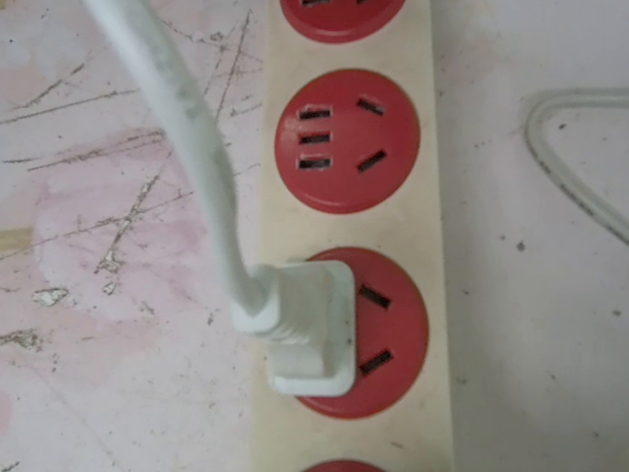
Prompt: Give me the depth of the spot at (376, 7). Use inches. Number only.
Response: 5.3

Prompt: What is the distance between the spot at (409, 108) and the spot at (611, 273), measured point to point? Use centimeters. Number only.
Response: 7.0

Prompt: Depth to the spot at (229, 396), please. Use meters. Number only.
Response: 0.146

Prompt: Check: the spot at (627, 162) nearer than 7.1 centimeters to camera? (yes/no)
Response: No

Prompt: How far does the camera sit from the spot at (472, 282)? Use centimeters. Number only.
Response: 14.2

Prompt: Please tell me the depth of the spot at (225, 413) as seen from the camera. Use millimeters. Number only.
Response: 145

